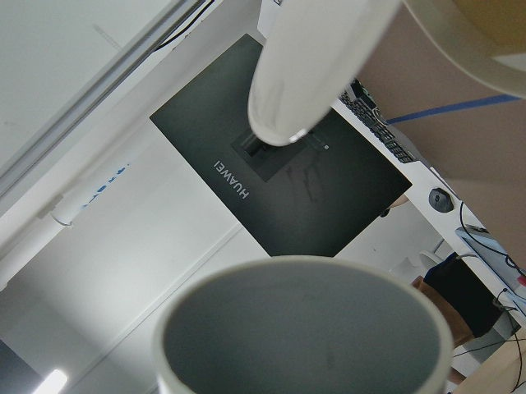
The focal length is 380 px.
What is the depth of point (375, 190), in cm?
78.0
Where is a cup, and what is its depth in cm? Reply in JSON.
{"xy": [288, 324], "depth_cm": 15.5}
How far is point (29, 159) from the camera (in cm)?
73.8
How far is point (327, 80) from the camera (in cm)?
9.1
